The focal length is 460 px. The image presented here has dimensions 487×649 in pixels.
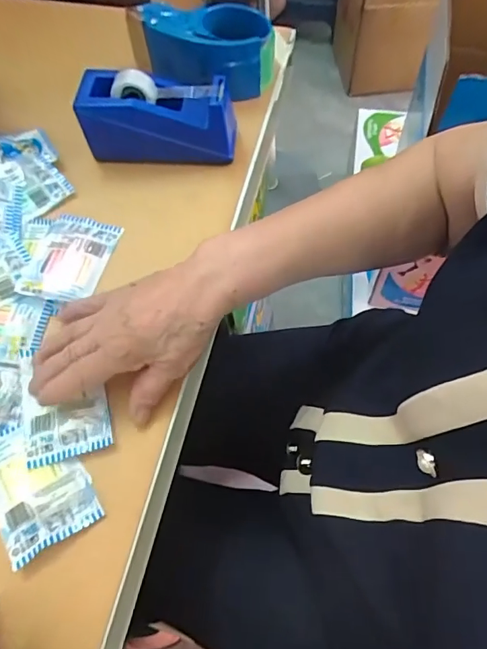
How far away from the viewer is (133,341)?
13.28 inches

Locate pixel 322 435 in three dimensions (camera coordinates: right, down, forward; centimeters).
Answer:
(6.1, 8.6, 35.0)

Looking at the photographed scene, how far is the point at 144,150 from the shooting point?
0.488 m

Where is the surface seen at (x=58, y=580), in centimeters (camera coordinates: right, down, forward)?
(-13.1, 18.2, 32.6)

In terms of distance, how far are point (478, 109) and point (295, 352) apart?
1.076 feet

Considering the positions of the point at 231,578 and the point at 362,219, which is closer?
the point at 362,219

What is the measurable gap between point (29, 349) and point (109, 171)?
0.716 feet

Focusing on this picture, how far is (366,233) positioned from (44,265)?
0.289 meters

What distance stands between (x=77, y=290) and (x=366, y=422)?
27.6cm

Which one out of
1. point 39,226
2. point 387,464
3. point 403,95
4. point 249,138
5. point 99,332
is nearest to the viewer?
point 387,464

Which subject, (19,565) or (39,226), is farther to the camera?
(39,226)

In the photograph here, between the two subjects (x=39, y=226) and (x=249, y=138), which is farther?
(x=249, y=138)

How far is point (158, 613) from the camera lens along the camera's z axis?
0.460 metres

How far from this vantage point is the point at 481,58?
598 mm

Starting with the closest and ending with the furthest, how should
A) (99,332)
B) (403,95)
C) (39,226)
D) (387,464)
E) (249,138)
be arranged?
1. (387,464)
2. (99,332)
3. (39,226)
4. (249,138)
5. (403,95)

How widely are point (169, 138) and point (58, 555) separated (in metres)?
0.383

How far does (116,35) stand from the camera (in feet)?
1.702

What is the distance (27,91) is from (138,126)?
0.226 metres

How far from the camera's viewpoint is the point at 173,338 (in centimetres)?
34.2

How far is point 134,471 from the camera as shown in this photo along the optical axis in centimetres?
36.0

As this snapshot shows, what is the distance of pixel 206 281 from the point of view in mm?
348

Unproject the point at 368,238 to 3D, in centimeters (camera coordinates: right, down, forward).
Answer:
(10.2, -6.9, 37.0)

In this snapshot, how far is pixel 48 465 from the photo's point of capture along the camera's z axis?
1.146 ft
